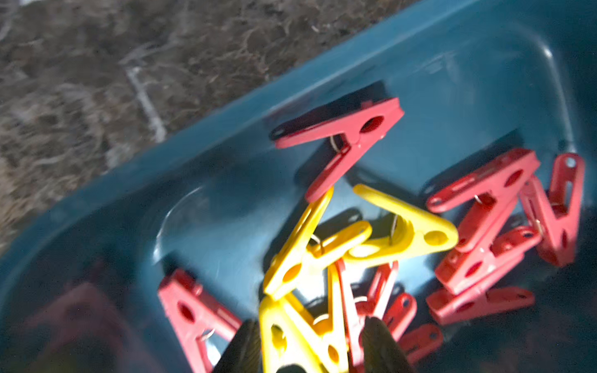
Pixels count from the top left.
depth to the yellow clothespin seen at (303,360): 5 in
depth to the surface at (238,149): 5 in
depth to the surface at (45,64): 4 in
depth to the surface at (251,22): 5 in
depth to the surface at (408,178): 5 in
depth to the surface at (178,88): 5 in
